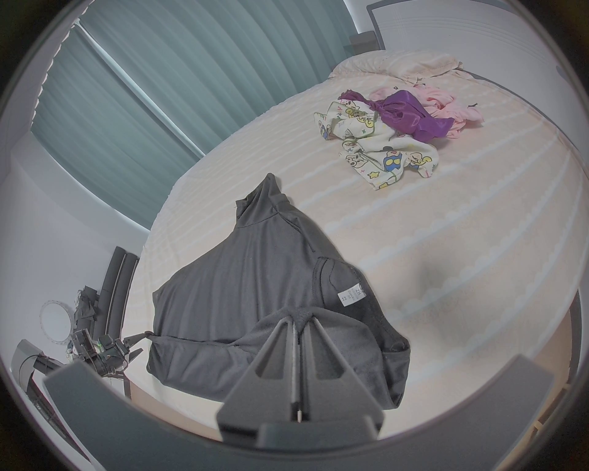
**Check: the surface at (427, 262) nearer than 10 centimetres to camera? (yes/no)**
no

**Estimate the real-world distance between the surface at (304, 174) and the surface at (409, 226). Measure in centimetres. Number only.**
24.8

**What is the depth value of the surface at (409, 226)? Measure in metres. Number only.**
0.196

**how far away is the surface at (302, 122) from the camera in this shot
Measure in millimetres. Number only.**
532

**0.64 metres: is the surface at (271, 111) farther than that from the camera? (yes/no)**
yes

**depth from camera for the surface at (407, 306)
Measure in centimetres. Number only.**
15.5

